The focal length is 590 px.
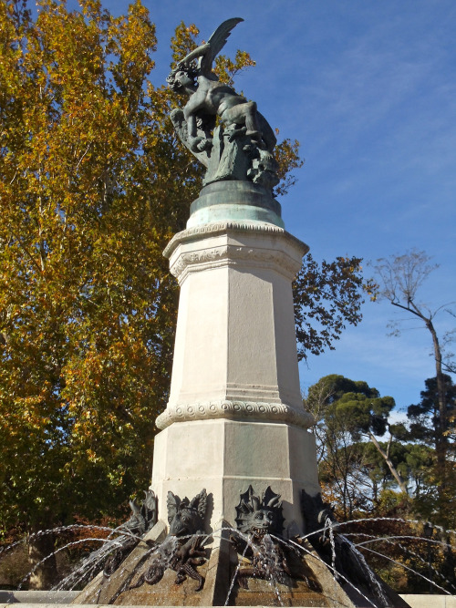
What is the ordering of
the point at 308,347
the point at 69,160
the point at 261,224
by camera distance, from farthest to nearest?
the point at 308,347 > the point at 69,160 > the point at 261,224

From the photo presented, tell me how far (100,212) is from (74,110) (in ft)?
9.24

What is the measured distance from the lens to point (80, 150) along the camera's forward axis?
15.2 m

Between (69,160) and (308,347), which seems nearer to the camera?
(69,160)

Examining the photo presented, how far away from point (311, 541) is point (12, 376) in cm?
876

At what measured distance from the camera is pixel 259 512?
466 centimetres

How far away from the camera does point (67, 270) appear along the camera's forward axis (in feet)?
44.0

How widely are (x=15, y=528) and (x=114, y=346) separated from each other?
9.03 m

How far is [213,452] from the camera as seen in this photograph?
5.06 meters

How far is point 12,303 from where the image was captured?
1273 cm

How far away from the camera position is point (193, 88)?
7688 mm

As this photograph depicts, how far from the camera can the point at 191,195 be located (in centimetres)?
1681

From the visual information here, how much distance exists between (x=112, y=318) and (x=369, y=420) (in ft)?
92.6

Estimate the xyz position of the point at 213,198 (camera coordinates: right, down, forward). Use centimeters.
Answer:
(-16, -116, 648)

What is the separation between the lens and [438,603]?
686 centimetres

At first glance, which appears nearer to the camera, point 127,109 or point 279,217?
point 279,217

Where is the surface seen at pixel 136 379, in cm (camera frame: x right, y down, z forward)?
(-210, 173, 1348)

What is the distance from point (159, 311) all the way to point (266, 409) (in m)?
9.76

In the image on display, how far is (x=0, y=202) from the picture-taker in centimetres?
1415

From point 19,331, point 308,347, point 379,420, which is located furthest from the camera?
point 379,420

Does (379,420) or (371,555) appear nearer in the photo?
(371,555)

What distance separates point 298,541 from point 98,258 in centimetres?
1050

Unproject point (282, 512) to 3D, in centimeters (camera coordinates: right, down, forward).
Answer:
(45, 173, 488)
